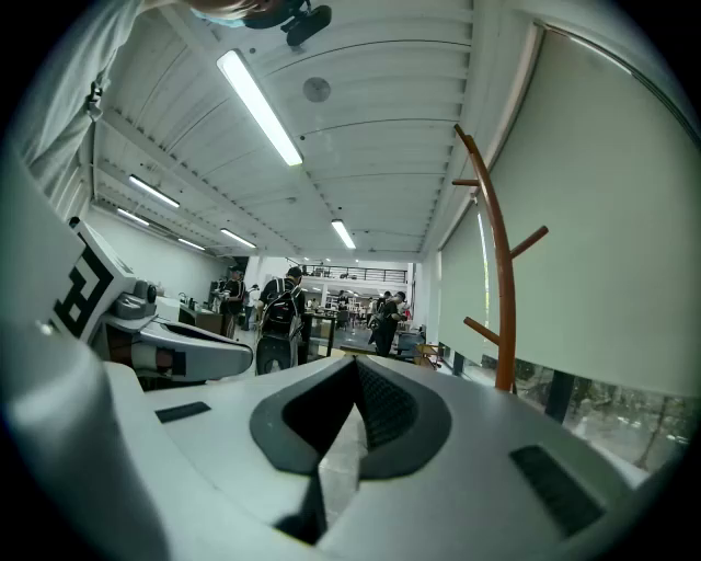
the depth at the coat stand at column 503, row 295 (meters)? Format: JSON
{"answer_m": 0.28}

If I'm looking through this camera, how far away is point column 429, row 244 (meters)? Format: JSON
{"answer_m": 3.40}

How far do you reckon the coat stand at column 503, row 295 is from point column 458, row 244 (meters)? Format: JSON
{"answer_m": 2.42}

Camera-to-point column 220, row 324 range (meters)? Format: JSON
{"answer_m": 2.32}

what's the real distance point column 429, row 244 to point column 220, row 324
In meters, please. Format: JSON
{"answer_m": 4.32}

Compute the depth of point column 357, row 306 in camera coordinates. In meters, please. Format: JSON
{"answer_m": 5.24}

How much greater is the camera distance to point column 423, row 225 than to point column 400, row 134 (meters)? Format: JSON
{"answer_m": 1.74}

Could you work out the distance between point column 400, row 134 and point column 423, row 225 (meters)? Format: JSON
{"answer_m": 2.02}

